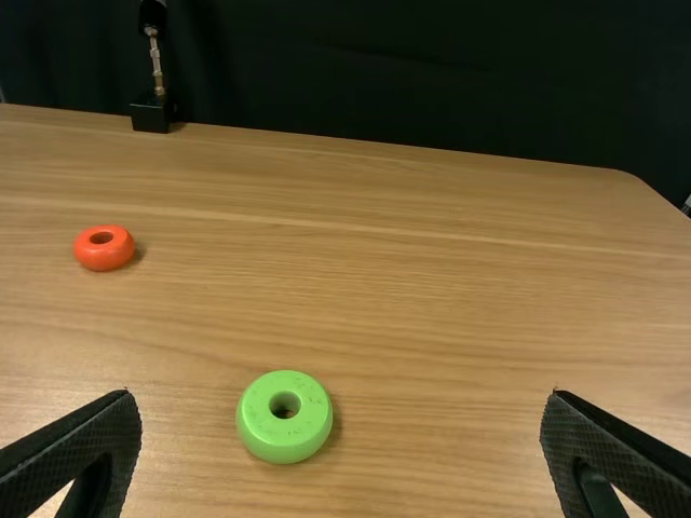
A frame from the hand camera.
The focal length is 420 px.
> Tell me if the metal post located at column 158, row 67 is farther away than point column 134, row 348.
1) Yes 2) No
1
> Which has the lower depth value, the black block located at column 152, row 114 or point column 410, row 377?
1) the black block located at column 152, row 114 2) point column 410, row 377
2
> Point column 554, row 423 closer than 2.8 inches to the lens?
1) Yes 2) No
2
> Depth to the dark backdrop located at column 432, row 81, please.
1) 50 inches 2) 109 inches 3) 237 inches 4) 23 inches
4
